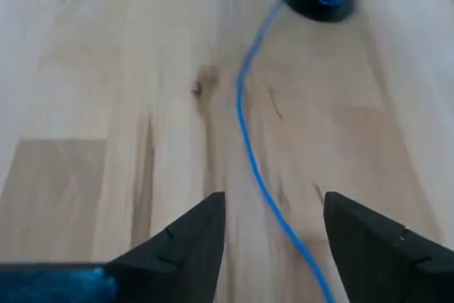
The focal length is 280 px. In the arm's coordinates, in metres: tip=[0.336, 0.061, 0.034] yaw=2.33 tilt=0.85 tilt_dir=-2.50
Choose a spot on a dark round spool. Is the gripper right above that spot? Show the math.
Dark round spool: at (322, 12)
Where the gripper would land: (261, 230)
Gap right in the image ≈ 0.054 m
Gap up in the image ≈ 0.179 m
Image right, in the arm's axes = (cos(yaw), sin(yaw)) = (cos(2.33), sin(2.33)) = (-0.688, 0.725)
Image up, in the arm's axes = (-sin(yaw), cos(yaw)) = (-0.725, -0.688)
Move = gap right * image right + gap up * image up = 0.054 * (-0.688, 0.725) + 0.179 * (-0.725, -0.688) = (-0.167, -0.084) m
Goal = tip + move = (0.336, 0.061) + (-0.167, -0.084) = (0.169, -0.023) m
Length of the move = sqrt((-0.167)^2 + (-0.084)^2) = 0.187 m
Lined up (within 0.02 m)? 0.187 >= 0.02, so no
